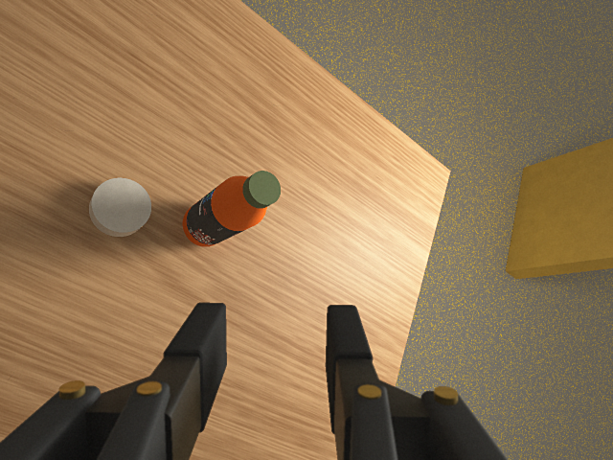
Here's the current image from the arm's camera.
Give the 3D distance separating the cap at (x=120, y=207) and the bottle at (x=231, y=208). I need it in centimetres. No need to be exact.
Answer:
about 13 centimetres
What depth would a depth sensor at the camera report for the bottle at (x=231, y=208), in centimetres? No need to be exact.
Answer:
about 40 centimetres
Say which is more distant from the camera: the point at (x=504, y=34) or the cap at (x=120, y=207).
Answer:
the point at (x=504, y=34)
Work out how far the point at (x=11, y=194) is from the camera's viewpoint. I need it in centimetres. No need to be exact.
Answer:
about 42 centimetres
